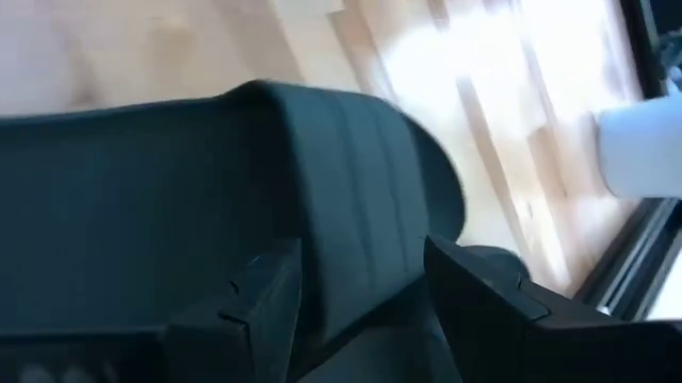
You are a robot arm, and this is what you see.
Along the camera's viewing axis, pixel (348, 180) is 117 mm out.
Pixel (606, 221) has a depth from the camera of 355 mm.
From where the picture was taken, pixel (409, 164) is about 143 mm away.
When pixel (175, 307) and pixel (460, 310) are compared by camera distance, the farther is pixel (175, 307).
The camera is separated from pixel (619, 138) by 340 mm.
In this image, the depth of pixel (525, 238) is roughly 274 mm.
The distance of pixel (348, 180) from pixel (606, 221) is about 365 mm.
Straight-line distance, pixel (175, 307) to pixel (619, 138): 413 mm.
